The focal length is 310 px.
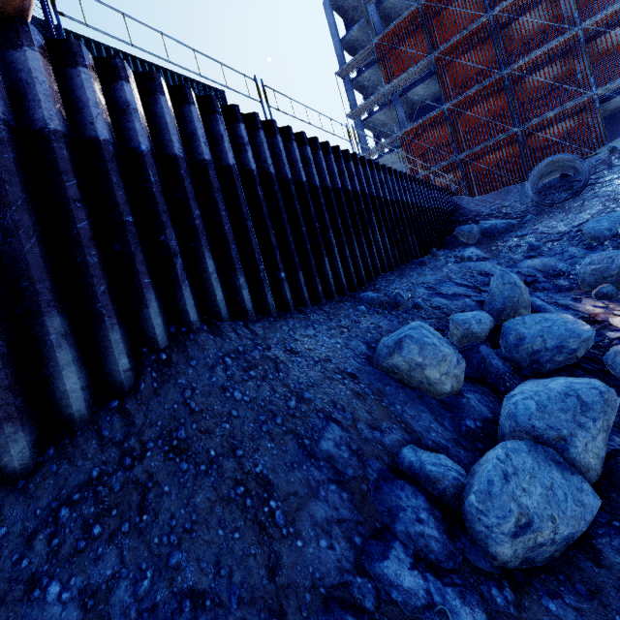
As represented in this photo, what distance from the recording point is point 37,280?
3.11m

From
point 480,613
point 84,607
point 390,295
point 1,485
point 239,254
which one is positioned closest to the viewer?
point 84,607

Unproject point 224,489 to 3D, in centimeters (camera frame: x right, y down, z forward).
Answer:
(-80, 168, 289)

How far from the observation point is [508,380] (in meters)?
4.94

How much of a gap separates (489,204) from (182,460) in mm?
19084

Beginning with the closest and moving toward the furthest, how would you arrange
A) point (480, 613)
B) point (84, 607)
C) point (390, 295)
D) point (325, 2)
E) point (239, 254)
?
point (84, 607), point (480, 613), point (239, 254), point (390, 295), point (325, 2)

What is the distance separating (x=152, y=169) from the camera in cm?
425

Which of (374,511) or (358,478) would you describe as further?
(358,478)

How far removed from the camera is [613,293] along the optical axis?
6641 millimetres

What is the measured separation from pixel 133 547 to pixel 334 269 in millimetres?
5964

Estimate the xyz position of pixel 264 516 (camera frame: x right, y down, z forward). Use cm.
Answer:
(-40, 185, 277)

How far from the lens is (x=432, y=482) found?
128 inches

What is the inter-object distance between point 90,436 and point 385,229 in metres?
9.14

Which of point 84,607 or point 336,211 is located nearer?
point 84,607

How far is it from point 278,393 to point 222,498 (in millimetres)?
1286

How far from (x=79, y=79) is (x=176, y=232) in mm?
2032

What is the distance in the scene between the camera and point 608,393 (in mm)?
3504

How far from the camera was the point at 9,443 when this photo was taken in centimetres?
275

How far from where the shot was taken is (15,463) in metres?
2.76

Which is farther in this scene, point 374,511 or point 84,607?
point 374,511

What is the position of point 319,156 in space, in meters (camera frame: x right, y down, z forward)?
(0.23, -3.78, 7.62)

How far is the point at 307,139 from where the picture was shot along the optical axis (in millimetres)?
7582

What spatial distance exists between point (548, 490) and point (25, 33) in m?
7.19
